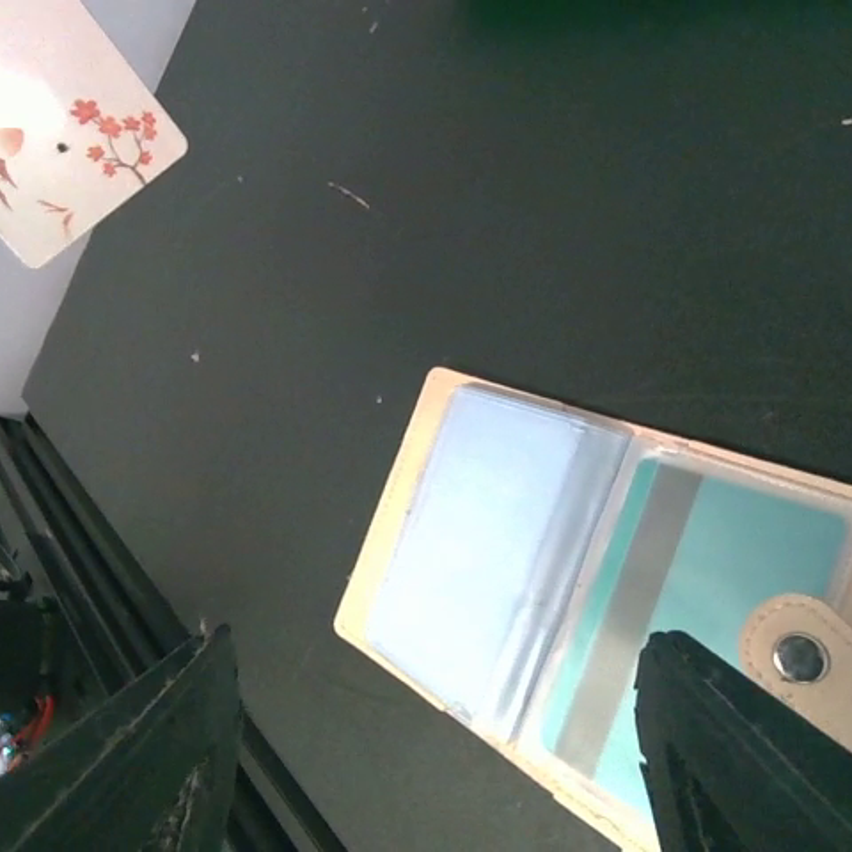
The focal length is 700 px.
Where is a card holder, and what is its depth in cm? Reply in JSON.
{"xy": [545, 533], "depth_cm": 20.8}
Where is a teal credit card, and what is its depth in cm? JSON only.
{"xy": [703, 545], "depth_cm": 17.7}
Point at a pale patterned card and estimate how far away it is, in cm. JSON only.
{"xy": [48, 132], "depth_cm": 16.3}
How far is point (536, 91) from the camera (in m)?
0.268
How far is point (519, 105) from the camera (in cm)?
27.3
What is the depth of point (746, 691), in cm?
7.3
